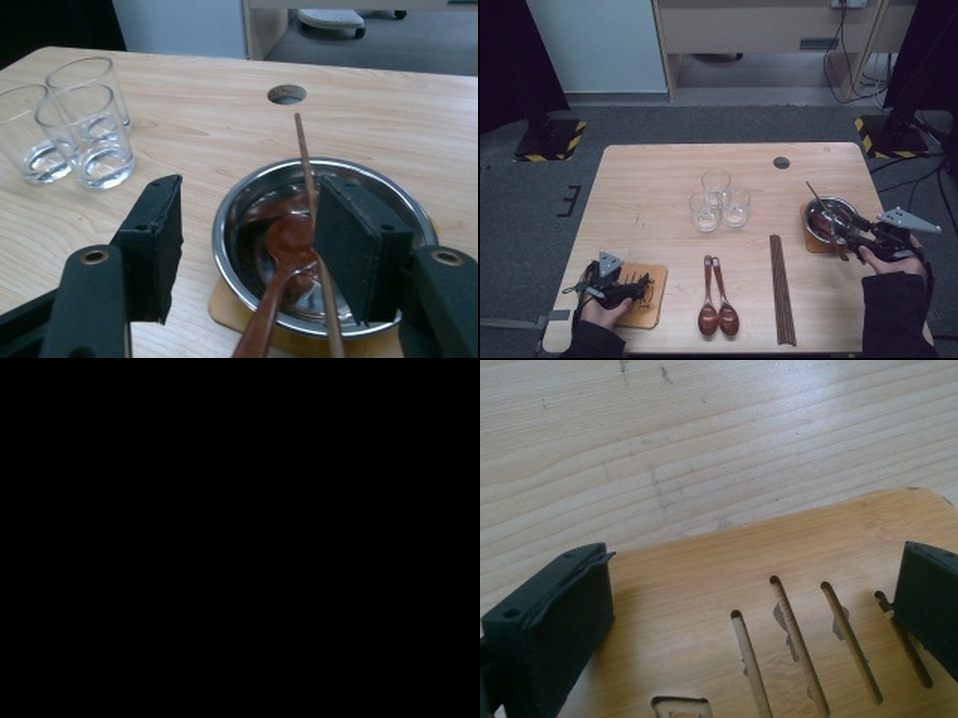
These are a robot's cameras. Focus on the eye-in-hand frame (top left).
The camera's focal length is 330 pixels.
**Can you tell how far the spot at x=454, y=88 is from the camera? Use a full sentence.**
The distance between the lens and the spot at x=454, y=88 is 0.389 meters.

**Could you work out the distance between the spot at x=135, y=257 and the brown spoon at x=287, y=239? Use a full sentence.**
The straight-line distance between the spot at x=135, y=257 and the brown spoon at x=287, y=239 is 0.178 meters.

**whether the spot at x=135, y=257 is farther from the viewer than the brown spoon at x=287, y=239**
Nope

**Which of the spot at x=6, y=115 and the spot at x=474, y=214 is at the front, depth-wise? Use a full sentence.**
Depth-wise, of the spot at x=6, y=115 and the spot at x=474, y=214, the nearer is the spot at x=474, y=214.

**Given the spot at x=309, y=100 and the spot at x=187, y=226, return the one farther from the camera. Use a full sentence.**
Given the spot at x=309, y=100 and the spot at x=187, y=226, the farther one from the lens is the spot at x=309, y=100.

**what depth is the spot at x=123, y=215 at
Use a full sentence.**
The distance between the camera and the spot at x=123, y=215 comes out to 0.300 meters.

